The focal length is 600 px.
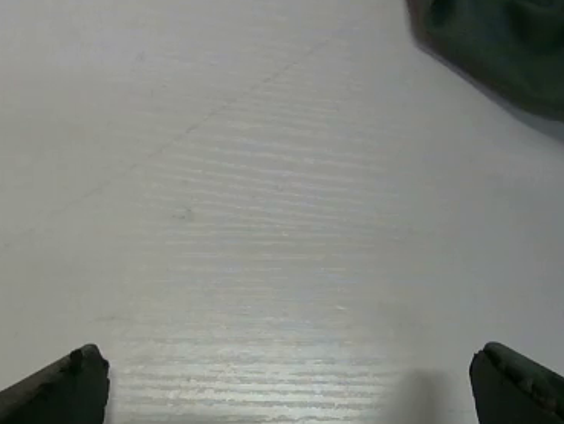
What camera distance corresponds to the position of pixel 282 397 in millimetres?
162

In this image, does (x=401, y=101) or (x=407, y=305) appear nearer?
(x=407, y=305)

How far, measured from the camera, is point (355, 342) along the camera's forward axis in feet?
0.562

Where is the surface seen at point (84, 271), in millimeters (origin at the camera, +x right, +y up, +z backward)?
(-55, -17, -167)

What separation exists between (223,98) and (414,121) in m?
0.064

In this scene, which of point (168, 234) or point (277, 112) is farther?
point (277, 112)

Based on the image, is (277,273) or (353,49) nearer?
(277,273)

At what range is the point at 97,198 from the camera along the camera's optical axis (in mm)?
176

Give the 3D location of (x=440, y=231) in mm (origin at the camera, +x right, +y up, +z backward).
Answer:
(50, -6, -189)

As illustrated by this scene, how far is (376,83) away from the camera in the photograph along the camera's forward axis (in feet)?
0.680

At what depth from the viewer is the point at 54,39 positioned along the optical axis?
0.639 ft

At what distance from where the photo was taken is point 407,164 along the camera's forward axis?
197 mm

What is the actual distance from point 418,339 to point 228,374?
0.057 m

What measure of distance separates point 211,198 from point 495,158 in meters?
0.097

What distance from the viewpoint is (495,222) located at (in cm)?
19.4

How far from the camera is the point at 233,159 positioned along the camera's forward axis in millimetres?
188

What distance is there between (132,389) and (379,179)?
9.8 cm

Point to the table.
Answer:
(534, 185)
